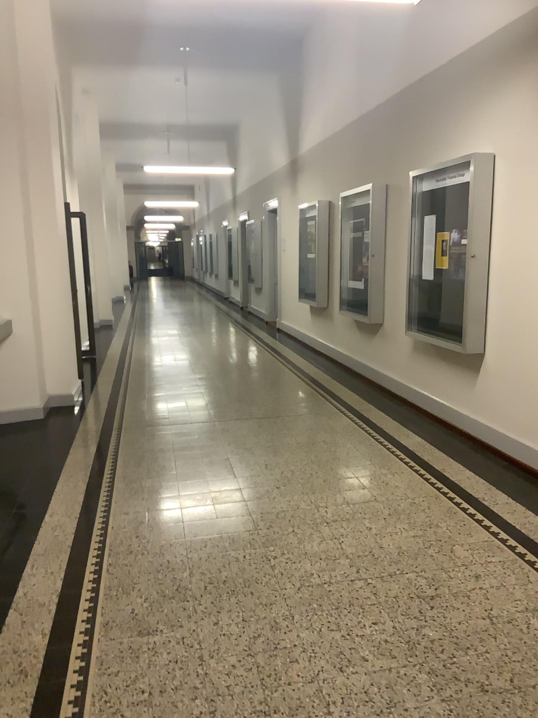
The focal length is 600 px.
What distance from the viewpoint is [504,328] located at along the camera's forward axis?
441 cm

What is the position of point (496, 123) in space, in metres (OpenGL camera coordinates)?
(1.63, 1.62, -4.27)

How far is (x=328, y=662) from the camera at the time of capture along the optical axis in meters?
2.25

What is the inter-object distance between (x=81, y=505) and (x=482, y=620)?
2.36m

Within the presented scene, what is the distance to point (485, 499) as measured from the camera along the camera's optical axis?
12.0 ft

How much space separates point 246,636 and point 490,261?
3247 mm

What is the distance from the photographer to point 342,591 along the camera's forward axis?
106 inches

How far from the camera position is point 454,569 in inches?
113

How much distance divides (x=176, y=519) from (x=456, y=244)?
3081 mm

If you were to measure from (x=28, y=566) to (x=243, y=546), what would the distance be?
1.07 metres

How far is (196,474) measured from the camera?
4.14 metres

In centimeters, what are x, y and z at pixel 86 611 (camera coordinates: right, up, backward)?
(-78, -112, -258)

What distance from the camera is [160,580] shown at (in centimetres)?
281

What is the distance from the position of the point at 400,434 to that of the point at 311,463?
0.96 metres

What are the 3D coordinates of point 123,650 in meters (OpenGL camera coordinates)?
(-0.56, -1.16, -2.32)

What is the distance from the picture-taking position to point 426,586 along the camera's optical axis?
108 inches

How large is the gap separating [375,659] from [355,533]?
101 centimetres

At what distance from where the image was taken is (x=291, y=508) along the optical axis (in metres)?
3.59
